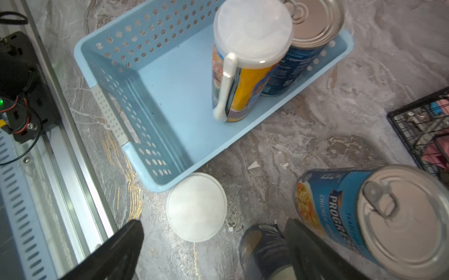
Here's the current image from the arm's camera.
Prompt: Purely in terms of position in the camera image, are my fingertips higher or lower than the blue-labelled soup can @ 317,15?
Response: Lower

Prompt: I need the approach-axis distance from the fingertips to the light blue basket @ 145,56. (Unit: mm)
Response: 231 mm

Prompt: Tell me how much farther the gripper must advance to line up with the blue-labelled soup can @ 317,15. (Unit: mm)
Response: 146 mm

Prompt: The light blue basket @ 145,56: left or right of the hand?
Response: Left

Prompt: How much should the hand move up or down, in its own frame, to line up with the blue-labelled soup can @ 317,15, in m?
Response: Up 0.123 m

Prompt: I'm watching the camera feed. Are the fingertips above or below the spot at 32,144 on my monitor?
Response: Below

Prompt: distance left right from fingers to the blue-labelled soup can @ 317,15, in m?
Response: Right 0.107 m

